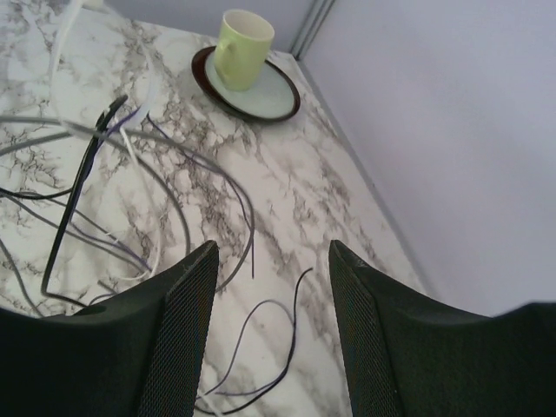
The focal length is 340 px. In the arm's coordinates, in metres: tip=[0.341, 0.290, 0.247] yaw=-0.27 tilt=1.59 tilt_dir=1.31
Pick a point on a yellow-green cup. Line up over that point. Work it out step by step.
Yellow-green cup: at (238, 45)
Going straight down, the gripper lands at: (171, 381)
Gap right in the image ≈ -0.012 m (measured parallel to the ground, though from here the point appears right of the landing spot)
Gap up in the image ≈ 0.434 m
Image right, in the arm's axes = (cos(yaw), sin(yaw)) = (cos(-0.27), sin(-0.27)) = (0.964, -0.267)
Image up, in the arm's axes = (-sin(yaw), cos(yaw)) = (0.267, 0.964)
Move = gap right × image right + gap up × image up = -0.012 × (0.964, -0.267) + 0.434 × (0.267, 0.964) = (0.104, 0.422) m
Target = tip + move = (0.341, 0.290) + (0.104, 0.422) = (0.445, 0.712) m
Distance to move = √(0.104² + 0.422²) = 0.435 m
Lined up before moving (within 0.02 m)? 0.435 ≥ 0.02, so no
